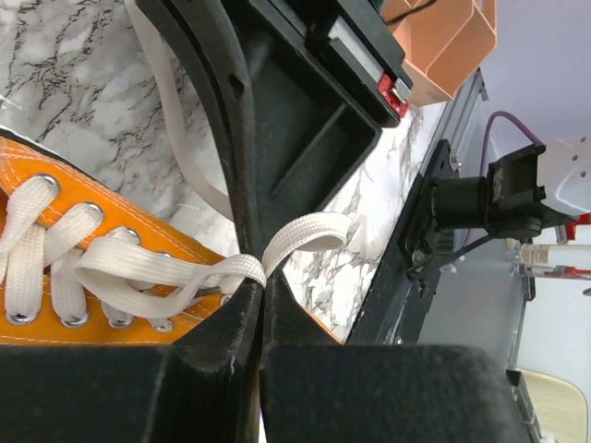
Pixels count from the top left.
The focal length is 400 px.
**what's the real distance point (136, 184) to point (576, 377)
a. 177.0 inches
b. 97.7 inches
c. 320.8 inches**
b. 97.7 inches

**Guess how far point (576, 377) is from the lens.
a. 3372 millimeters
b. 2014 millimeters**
b. 2014 millimeters

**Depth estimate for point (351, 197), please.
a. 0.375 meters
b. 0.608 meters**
a. 0.375 meters

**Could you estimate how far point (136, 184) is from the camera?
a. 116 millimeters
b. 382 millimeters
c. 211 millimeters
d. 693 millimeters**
c. 211 millimeters

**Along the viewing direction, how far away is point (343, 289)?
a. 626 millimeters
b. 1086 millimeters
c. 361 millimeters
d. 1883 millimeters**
c. 361 millimeters

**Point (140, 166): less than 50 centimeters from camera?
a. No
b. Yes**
b. Yes

